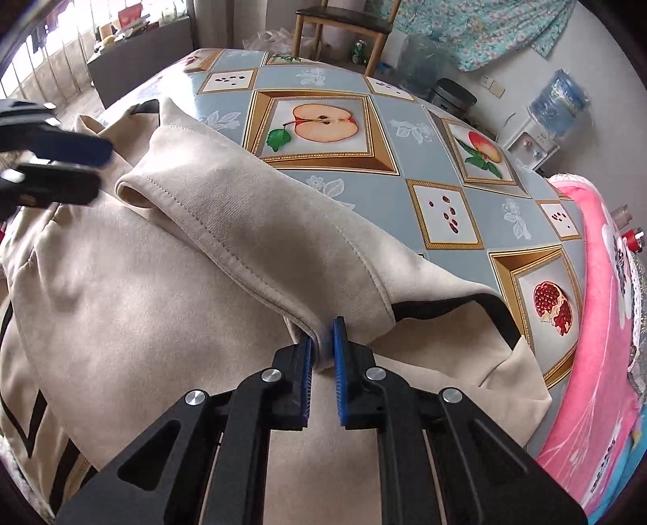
the spot at pixel (254,181)–the spot at pixel (364,311) distance (mm): 83
the cream hood near (259,225)–the cream hooded sweatshirt near (141,323) distance (mm): 88
the spot at pixel (368,173)–the spot at pixel (447,425) distance (mm): 192
